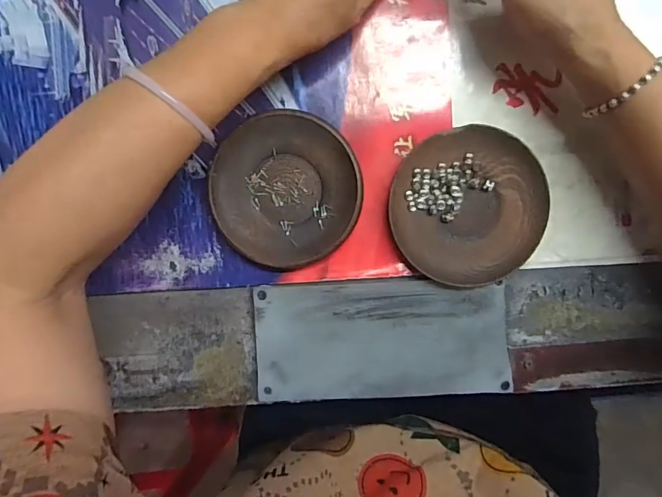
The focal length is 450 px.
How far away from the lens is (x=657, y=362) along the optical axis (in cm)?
35.1

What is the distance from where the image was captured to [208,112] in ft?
0.921

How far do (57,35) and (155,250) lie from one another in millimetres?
178

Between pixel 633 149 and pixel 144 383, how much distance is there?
408 millimetres

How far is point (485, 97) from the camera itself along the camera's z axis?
0.339 metres

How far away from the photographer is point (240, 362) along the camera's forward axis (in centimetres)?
37.6

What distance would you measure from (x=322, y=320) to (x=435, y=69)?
210 mm

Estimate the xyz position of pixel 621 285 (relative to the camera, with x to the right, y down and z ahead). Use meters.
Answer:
(0.227, 0.029, 0.348)

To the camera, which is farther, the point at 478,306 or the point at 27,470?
the point at 478,306

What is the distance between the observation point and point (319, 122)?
1.096 feet

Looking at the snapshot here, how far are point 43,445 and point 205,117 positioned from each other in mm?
192

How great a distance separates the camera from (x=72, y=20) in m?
0.348

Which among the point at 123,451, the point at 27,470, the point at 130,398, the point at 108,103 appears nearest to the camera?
the point at 27,470

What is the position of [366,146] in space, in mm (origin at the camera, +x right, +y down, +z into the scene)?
(27, -78, 348)

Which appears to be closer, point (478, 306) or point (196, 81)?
point (196, 81)

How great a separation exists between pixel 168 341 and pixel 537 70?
1.168ft

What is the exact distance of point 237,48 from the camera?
10.99 inches

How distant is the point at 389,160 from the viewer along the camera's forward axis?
0.348 m

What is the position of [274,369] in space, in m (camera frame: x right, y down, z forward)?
(-0.045, 0.098, 0.367)

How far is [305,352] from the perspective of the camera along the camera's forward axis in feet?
1.193

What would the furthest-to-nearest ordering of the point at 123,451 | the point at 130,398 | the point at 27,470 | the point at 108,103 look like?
the point at 123,451 > the point at 130,398 > the point at 108,103 > the point at 27,470

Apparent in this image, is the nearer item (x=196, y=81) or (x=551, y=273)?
(x=196, y=81)

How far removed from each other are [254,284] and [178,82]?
0.160m
